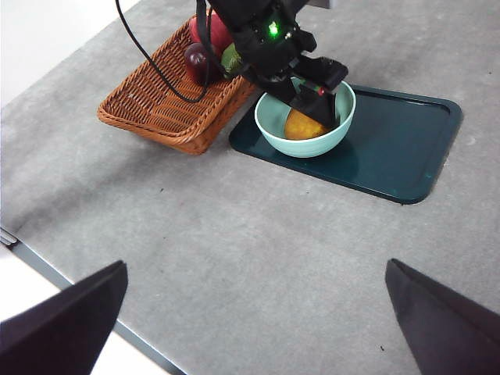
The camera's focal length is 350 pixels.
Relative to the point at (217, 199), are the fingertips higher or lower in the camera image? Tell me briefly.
In the camera image, the fingertips appear lower than the point at (217, 199).
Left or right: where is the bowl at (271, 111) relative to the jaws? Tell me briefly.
Compared with the jaws, the bowl at (271, 111) is off to the right.
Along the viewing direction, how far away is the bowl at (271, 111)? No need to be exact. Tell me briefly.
Seen from the camera, the bowl at (271, 111) lies at a depth of 45 cm.
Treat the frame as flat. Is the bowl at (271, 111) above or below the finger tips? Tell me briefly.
The bowl at (271, 111) appears above the finger tips in the frame.
